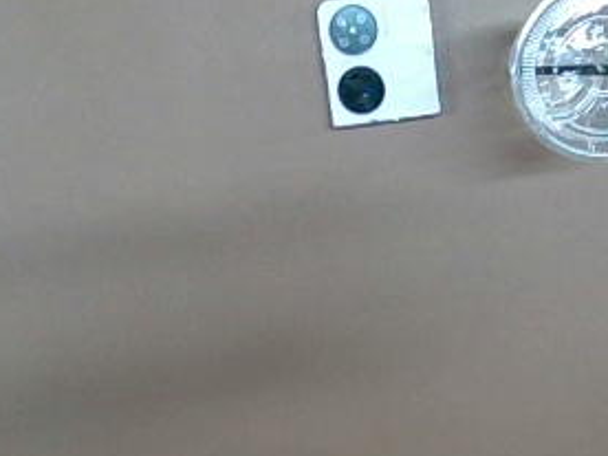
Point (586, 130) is 12.2 cm above the table.
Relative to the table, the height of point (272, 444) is 0.0 cm.
